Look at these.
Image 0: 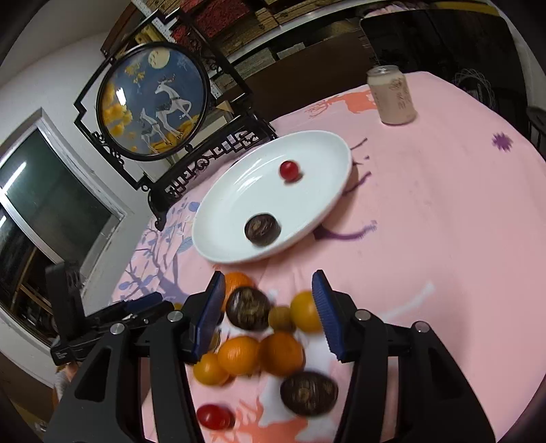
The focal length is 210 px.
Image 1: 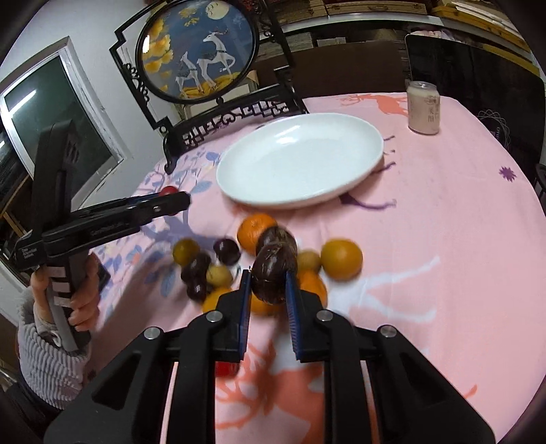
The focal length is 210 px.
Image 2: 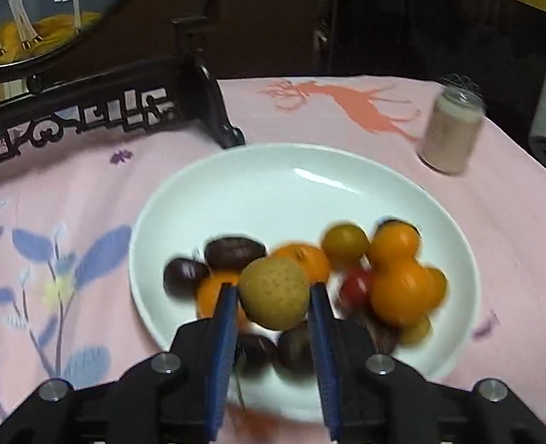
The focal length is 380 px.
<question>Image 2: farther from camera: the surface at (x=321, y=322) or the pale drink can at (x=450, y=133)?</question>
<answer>It would be the pale drink can at (x=450, y=133).</answer>
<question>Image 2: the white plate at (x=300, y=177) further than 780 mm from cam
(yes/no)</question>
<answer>No.</answer>
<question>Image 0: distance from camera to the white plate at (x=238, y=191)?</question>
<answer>The white plate at (x=238, y=191) sits about 371 mm away.</answer>
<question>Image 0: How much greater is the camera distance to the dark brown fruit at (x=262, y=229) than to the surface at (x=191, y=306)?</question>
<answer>That's about 149 mm.</answer>
